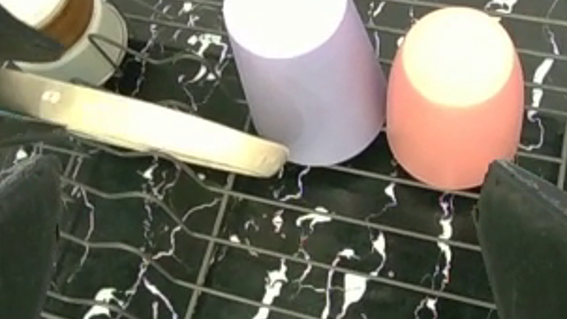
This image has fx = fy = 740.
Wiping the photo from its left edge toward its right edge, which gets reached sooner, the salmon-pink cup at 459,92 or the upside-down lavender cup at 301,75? The upside-down lavender cup.
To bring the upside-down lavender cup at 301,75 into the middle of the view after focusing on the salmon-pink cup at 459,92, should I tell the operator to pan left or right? Left.
